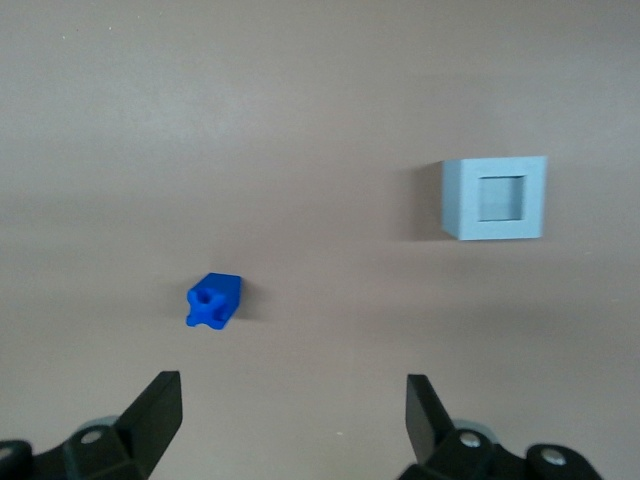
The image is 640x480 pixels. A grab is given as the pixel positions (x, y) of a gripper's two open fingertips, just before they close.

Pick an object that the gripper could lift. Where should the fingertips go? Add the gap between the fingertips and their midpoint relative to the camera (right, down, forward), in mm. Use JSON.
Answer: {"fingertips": [[179, 294], [241, 316]], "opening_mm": 81, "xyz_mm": [-141, 80, 476]}

